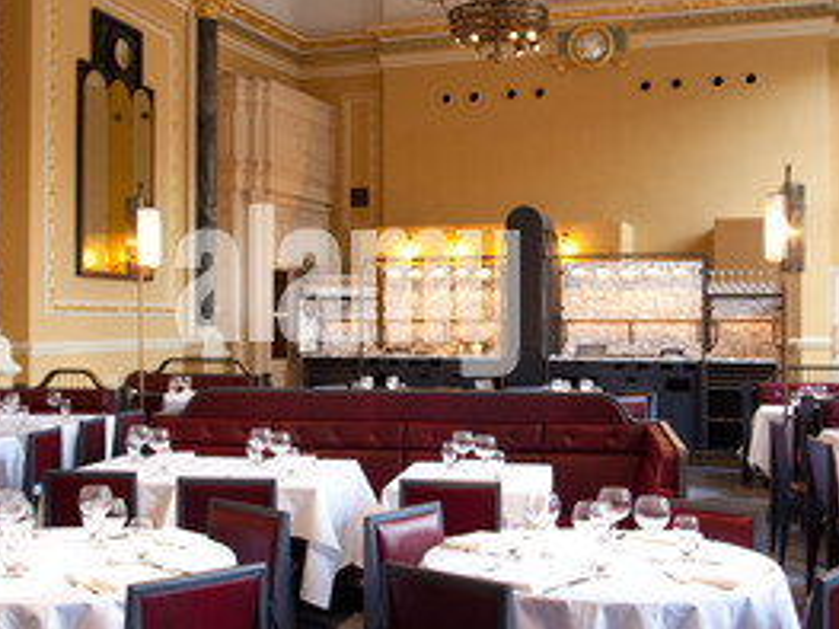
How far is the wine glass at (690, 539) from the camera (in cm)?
335.9
